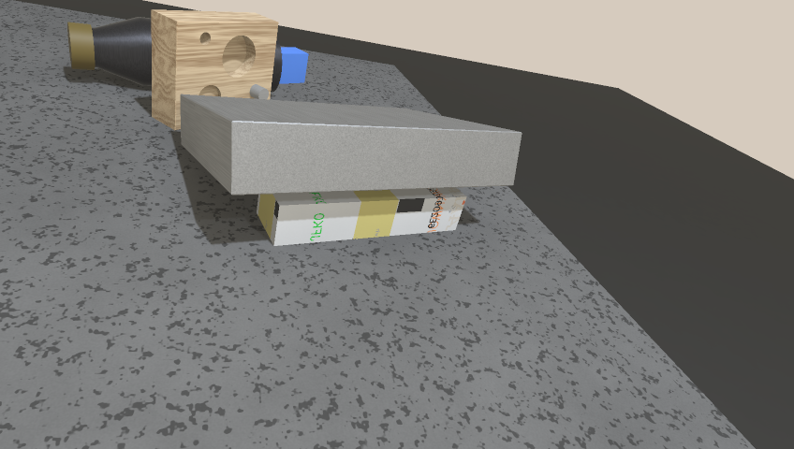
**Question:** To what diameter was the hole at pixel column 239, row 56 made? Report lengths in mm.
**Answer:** 28

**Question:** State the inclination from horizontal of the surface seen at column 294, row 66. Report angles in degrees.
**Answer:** 90

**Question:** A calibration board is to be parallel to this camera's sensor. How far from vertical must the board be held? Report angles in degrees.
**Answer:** 29

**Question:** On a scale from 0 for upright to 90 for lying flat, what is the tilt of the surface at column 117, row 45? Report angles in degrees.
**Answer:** 24

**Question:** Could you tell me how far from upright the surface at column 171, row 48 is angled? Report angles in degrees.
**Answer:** 0

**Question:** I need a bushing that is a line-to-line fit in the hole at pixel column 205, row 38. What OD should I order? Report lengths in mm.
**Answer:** 8

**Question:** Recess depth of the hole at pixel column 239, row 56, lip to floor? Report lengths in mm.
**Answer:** 9

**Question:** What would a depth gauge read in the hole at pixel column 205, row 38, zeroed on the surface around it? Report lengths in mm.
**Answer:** 8

